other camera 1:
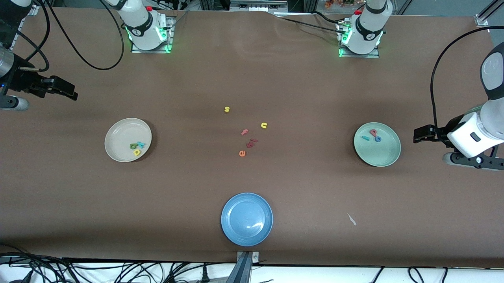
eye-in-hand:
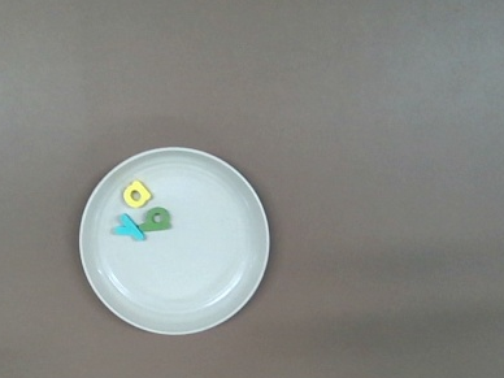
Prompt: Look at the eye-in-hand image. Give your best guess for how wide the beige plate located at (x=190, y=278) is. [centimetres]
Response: 20 cm

